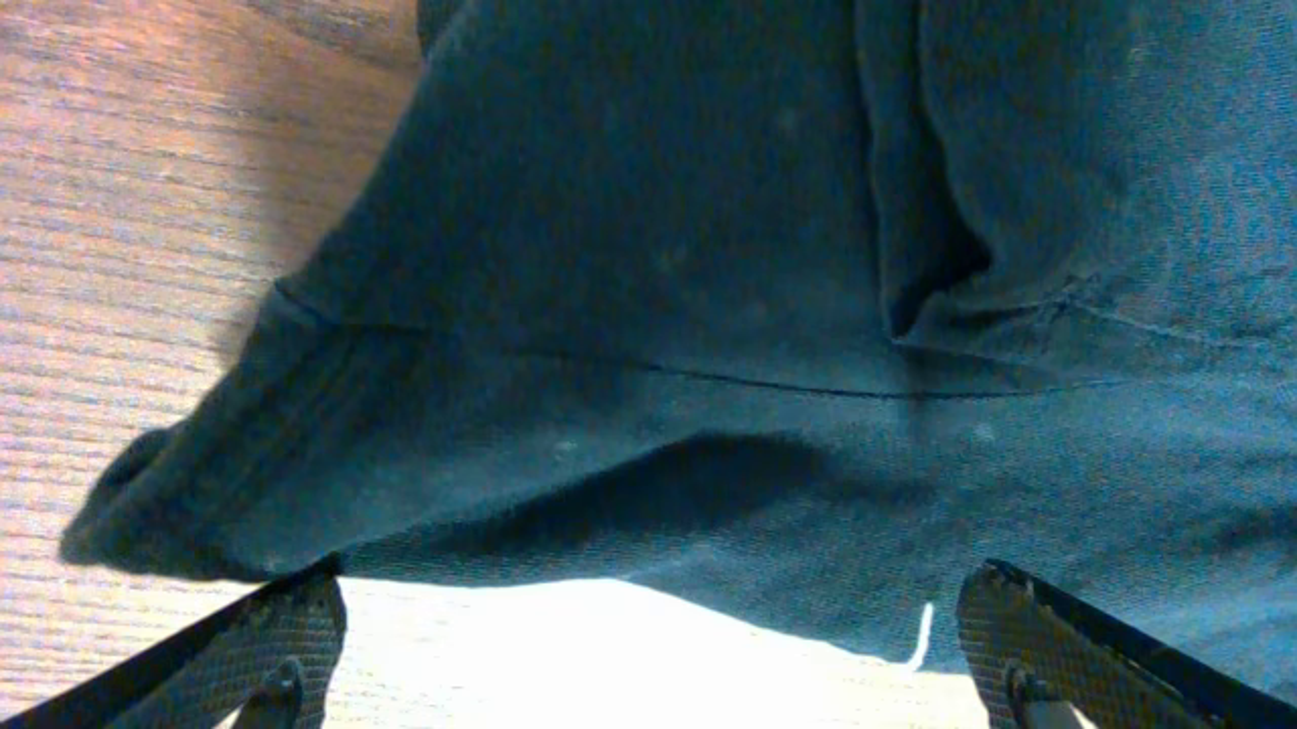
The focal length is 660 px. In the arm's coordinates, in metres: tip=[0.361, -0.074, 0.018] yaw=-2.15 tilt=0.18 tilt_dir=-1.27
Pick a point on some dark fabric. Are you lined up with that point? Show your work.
Dark fabric: at (785, 314)
Going straight down, the gripper lands at: (631, 506)
Gap right in the picture ~ 0.026 m
Gap up in the picture ~ 0.036 m
Picture right, in the arm's axes = (cos(yaw), sin(yaw)) = (cos(-2.15), sin(-2.15)) = (-0.547, -0.837)
Picture up, in the arm's axes = (-sin(yaw), cos(yaw)) = (0.837, -0.547)
Move = gap right * picture right + gap up * picture up = 0.026 * (-0.547, -0.837) + 0.036 * (0.837, -0.547) = (0.016, -0.041) m
Target = tip + move = (0.361, -0.074) + (0.016, -0.041) = (0.377, -0.115) m
Length of the move = sqrt(0.016**2 + (-0.041)**2) = 0.044 m
Lined up (within 0.02 m)? 0.044 >= 0.02, so no
